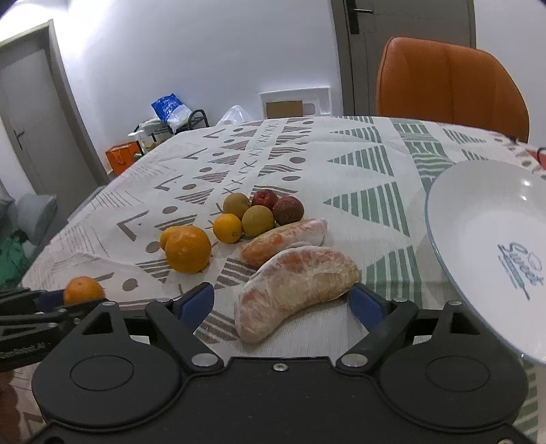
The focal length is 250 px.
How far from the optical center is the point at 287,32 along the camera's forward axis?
4.059ft

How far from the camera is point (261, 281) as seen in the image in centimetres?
15.2

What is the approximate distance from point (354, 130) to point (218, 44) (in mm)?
1579

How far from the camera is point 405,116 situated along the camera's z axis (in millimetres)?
513

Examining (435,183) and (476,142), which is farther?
(476,142)

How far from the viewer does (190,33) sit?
1328 millimetres

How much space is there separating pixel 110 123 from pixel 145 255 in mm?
2576

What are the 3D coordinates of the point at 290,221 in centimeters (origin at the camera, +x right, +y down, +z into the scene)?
(0.8, -0.4, 21.0)

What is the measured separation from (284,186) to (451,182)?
16.2cm

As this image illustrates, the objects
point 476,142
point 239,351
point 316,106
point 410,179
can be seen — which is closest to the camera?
point 239,351

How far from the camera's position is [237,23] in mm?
1246

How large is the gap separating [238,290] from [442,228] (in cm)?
15.1

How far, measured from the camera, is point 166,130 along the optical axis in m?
1.782

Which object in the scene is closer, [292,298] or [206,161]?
[292,298]

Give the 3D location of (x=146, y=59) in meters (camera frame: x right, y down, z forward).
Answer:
(-1.071, -1.323, 1.502)

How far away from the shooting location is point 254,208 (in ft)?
0.706

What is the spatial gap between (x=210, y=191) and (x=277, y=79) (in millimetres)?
1509

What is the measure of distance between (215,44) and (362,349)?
1.876m

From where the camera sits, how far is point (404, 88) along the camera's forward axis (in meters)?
0.491

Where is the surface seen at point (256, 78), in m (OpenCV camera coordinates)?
(-0.158, -0.980, 1.494)

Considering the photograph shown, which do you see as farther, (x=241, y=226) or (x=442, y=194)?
(x=241, y=226)

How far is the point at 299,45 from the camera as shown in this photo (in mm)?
1284

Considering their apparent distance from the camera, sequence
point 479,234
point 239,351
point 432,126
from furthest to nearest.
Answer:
point 432,126 → point 479,234 → point 239,351
